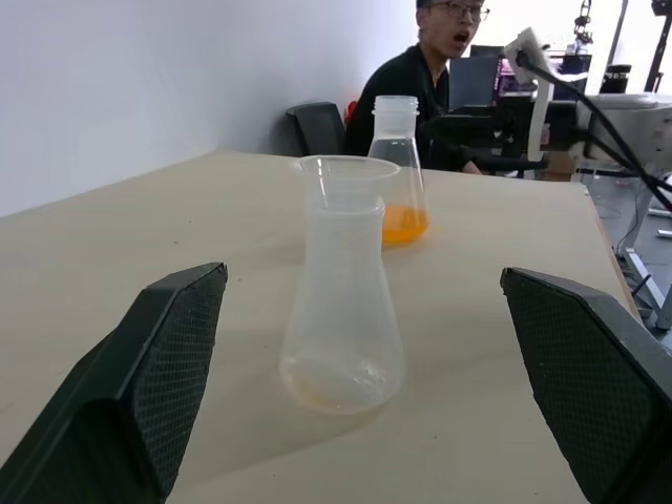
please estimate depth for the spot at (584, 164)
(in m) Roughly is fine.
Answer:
0.34 m
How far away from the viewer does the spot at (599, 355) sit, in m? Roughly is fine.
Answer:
0.07 m
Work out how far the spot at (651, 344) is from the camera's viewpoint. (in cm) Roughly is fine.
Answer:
6 cm
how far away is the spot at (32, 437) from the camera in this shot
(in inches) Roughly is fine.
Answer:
2 in
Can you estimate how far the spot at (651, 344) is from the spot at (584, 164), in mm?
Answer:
333 mm
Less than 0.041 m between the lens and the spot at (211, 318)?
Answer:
No
